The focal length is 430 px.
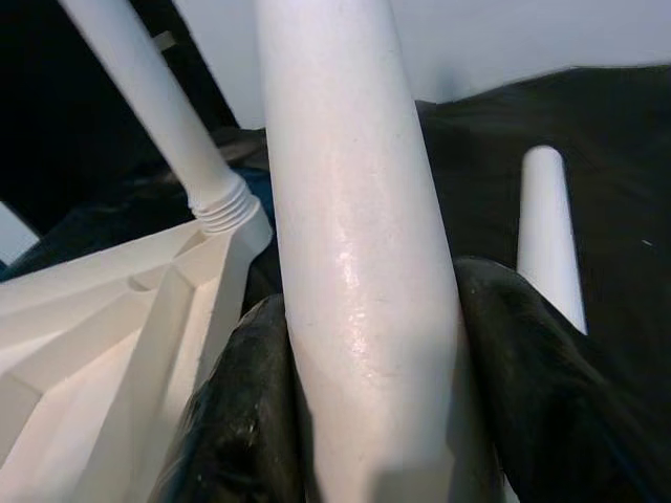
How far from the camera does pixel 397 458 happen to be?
0.064m

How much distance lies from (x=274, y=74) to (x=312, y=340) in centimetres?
5.6

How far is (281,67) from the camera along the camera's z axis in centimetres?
8.8

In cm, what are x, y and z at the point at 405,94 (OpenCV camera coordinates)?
(1.4, -3.2, 8.8)

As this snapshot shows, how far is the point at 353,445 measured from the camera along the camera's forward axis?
0.063 m

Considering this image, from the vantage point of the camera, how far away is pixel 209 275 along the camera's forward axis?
12.34 inches

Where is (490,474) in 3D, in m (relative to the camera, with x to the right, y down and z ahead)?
(0.025, 0.037, 0.069)

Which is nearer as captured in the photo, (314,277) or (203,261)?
(314,277)

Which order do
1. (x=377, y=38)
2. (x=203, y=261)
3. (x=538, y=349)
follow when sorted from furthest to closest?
(x=203, y=261)
(x=377, y=38)
(x=538, y=349)

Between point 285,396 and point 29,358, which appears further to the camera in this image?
point 29,358

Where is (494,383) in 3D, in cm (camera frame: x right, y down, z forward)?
(2.4, 2.1, 6.5)

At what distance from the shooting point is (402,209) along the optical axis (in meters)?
0.077

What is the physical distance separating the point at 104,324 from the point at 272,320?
0.857 ft

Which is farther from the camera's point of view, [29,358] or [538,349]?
[29,358]

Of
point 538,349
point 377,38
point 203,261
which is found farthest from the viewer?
point 203,261

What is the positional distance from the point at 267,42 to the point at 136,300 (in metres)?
0.260

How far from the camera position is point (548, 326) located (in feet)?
0.207

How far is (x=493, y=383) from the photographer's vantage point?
65 mm

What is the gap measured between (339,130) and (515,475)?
0.213 ft

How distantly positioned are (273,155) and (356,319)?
0.040 meters

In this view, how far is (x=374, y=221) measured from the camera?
2.98 inches

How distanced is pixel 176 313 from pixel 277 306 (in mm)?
225

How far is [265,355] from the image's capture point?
0.068 metres
